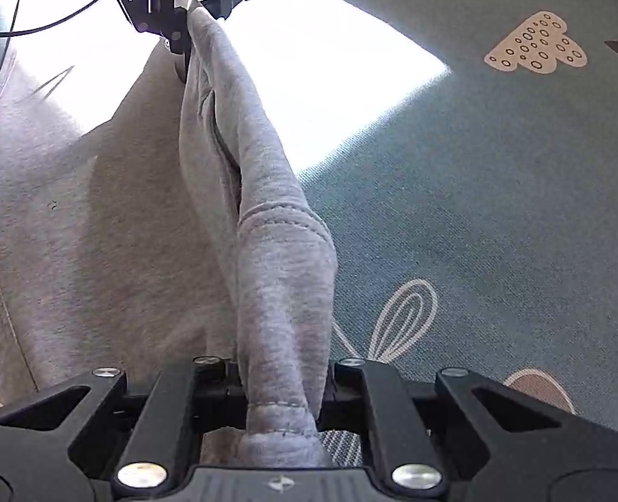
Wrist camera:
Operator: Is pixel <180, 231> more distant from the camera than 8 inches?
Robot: yes
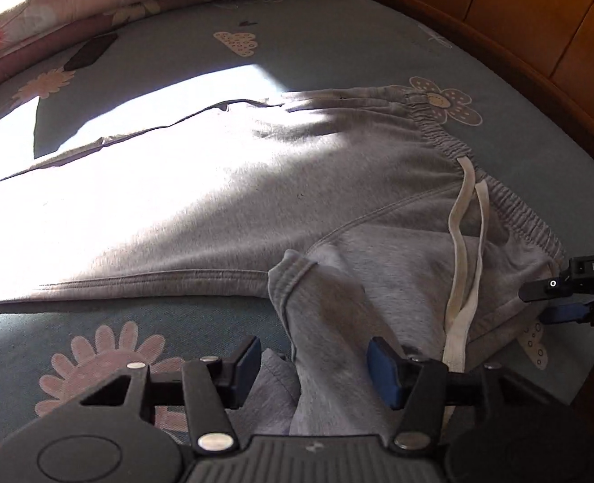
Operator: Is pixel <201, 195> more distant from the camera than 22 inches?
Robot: no
